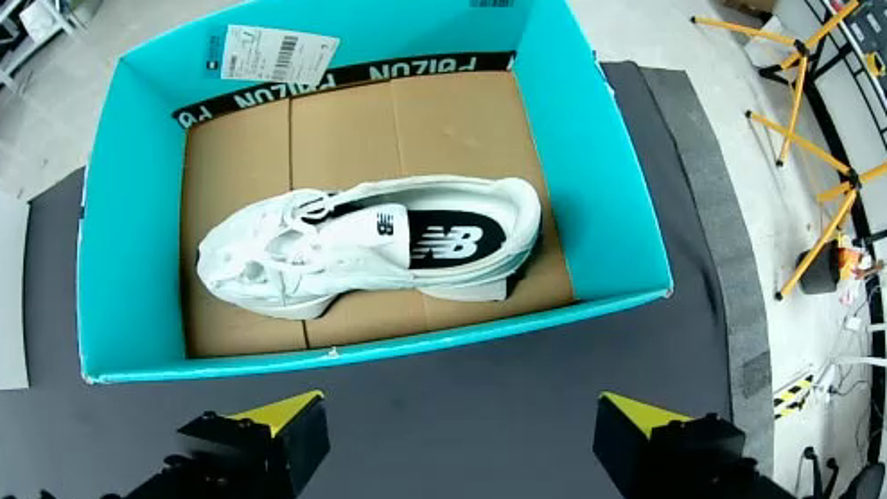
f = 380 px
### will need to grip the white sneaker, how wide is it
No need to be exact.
Around 8 centimeters.

